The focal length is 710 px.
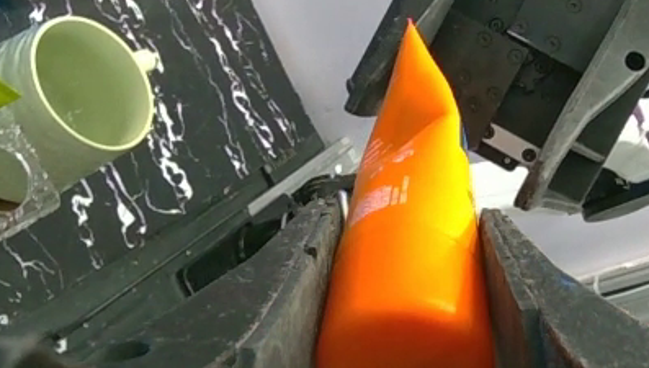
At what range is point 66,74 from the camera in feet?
1.649

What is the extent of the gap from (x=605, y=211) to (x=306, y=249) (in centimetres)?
57.1

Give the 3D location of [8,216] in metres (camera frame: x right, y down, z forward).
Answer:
(-0.160, 0.016, 0.388)

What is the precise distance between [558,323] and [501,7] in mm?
231

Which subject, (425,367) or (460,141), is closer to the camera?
(425,367)

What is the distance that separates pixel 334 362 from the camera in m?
0.112

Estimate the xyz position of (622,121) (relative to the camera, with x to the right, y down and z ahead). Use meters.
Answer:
(0.119, -0.025, 0.270)

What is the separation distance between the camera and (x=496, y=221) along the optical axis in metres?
0.127

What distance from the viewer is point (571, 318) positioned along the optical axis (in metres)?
0.083

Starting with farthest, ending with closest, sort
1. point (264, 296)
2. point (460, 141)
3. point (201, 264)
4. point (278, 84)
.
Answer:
point (278, 84)
point (201, 264)
point (460, 141)
point (264, 296)

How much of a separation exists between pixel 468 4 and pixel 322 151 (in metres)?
0.628

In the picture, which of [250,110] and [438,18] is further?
[250,110]

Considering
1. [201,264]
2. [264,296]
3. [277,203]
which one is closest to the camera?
[264,296]

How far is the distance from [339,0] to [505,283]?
2.700 feet

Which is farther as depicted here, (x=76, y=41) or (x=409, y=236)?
(x=76, y=41)

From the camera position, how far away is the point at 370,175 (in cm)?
15.3

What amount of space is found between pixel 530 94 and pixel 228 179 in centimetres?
47.3

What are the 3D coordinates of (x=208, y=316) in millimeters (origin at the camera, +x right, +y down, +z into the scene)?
(-14, 16, 89)

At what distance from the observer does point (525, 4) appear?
281 millimetres

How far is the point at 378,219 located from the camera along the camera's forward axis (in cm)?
12.9

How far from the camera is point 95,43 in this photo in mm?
481

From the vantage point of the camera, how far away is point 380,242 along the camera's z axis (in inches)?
4.80
